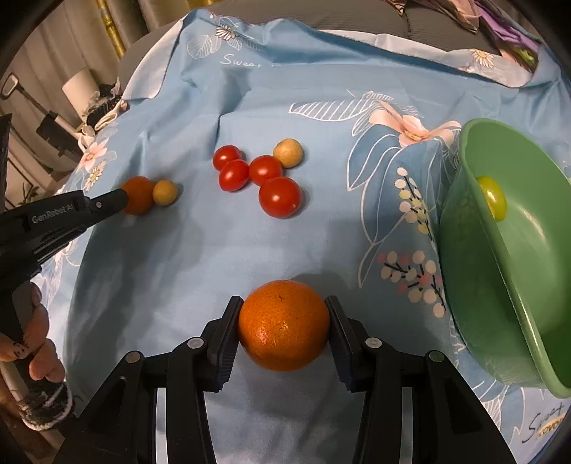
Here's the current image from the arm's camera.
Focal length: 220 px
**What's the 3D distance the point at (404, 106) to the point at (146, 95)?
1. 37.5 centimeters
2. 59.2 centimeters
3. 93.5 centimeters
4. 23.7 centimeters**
2

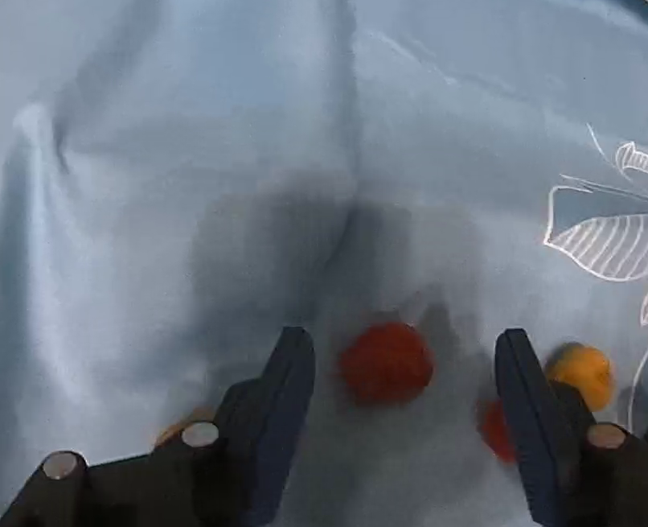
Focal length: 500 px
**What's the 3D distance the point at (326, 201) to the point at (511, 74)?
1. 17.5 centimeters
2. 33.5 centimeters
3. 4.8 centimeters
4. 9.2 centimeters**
1

